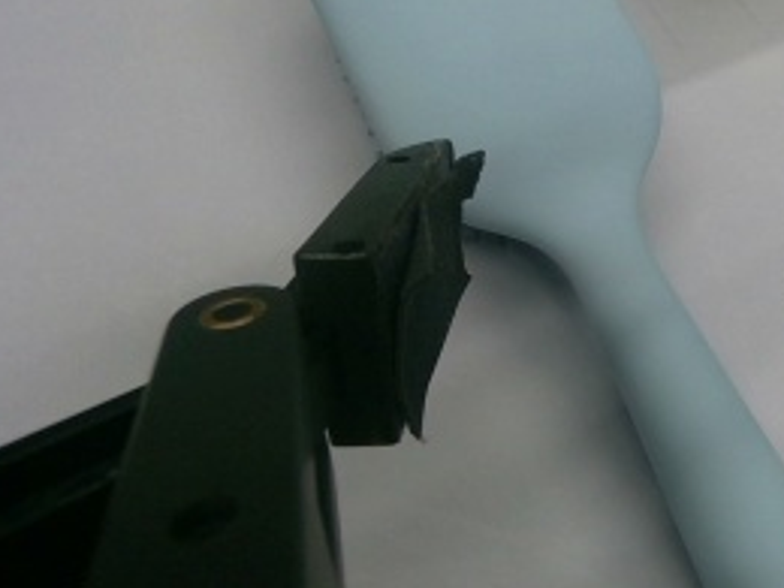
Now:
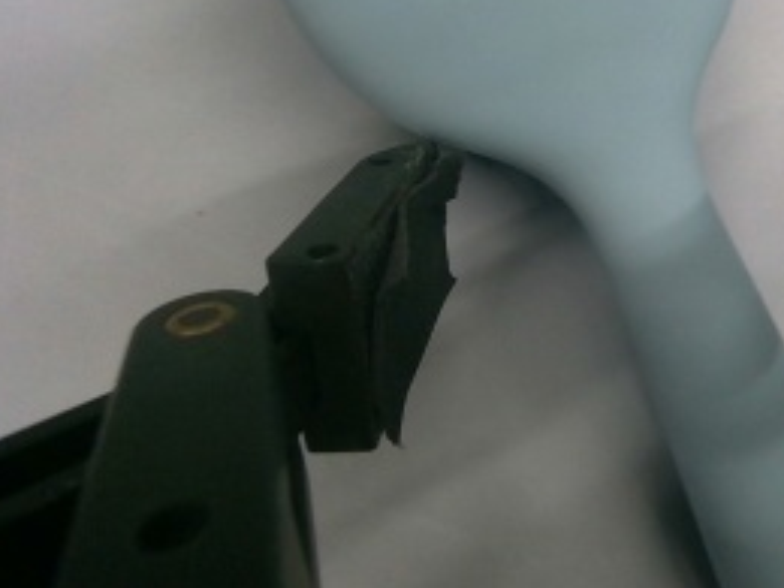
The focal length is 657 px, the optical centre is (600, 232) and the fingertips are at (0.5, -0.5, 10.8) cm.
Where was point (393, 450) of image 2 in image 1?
[415, 446]
